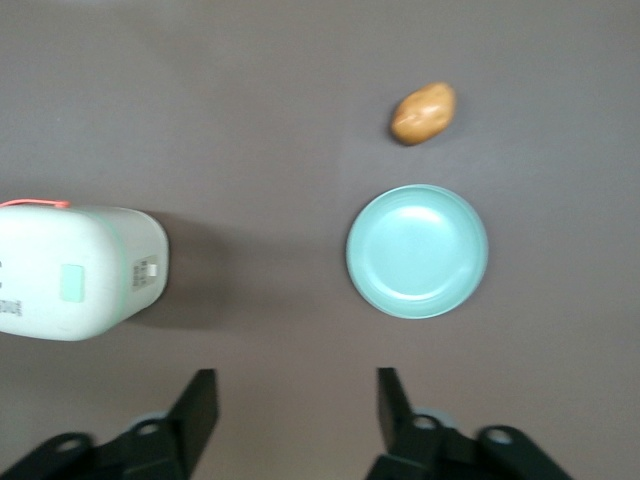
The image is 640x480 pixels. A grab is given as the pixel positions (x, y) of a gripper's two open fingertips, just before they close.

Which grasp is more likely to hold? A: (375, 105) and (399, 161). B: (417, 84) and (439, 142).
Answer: B

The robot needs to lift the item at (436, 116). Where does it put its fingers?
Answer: [[409, 87], [435, 144]]

